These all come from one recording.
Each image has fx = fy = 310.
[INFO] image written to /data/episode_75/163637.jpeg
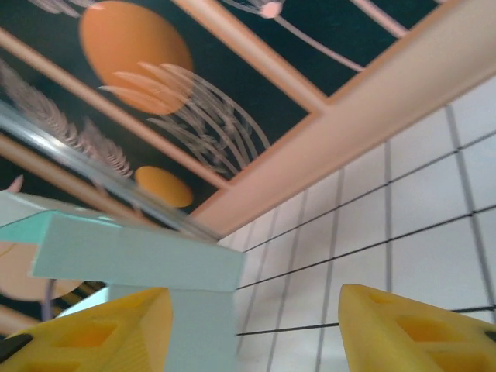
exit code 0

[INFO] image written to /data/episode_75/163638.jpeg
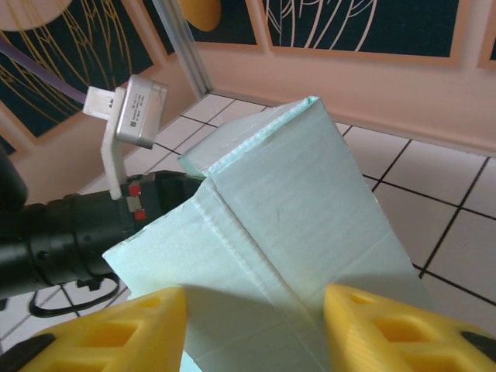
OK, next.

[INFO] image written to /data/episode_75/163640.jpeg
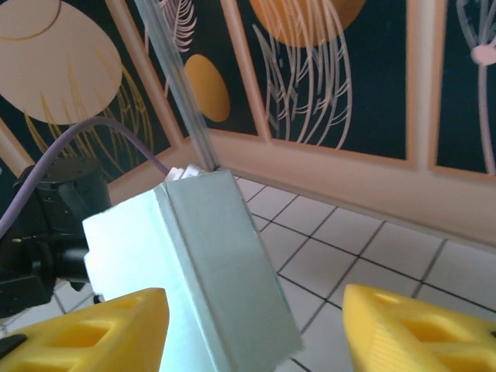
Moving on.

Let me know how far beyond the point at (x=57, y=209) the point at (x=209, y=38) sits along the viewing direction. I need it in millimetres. Along the viewing axis, the point at (x=209, y=38) lies beyond the point at (x=57, y=209) by 416 millimetres.
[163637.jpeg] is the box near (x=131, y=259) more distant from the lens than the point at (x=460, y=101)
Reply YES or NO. NO.
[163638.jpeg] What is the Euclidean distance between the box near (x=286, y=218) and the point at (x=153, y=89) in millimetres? A straight line from the box near (x=286, y=218) to the point at (x=153, y=89) would be 143 millimetres long.
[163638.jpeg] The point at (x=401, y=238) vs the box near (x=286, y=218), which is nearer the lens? In the depth comparison of the point at (x=401, y=238) and the box near (x=286, y=218), the closer one is the box near (x=286, y=218).
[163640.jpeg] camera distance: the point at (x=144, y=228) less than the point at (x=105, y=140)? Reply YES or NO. YES.
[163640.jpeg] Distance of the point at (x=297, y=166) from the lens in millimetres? Measured from the camera, the point at (x=297, y=166) is 707 millimetres away.
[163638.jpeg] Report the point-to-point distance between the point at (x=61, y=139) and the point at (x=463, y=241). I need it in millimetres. The distance of the point at (x=61, y=139) from the point at (x=463, y=241) is about 727 millimetres.
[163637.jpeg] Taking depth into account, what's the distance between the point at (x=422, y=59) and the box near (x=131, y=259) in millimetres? The box near (x=131, y=259) lies at a distance from the point at (x=422, y=59) of about 462 millimetres.
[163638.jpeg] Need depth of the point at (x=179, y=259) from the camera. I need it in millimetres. The image puts the point at (x=179, y=259) at a depth of 87 millimetres.
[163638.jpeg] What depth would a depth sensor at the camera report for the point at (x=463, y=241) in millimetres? The point at (x=463, y=241) sits 336 millimetres from the camera.
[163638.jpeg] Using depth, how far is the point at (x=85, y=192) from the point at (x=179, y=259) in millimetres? Taking depth into account, the point at (x=85, y=192) and the point at (x=179, y=259) are 640 millimetres apart.
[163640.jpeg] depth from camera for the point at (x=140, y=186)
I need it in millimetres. The point at (x=140, y=186) has a depth from the camera of 830 millimetres.
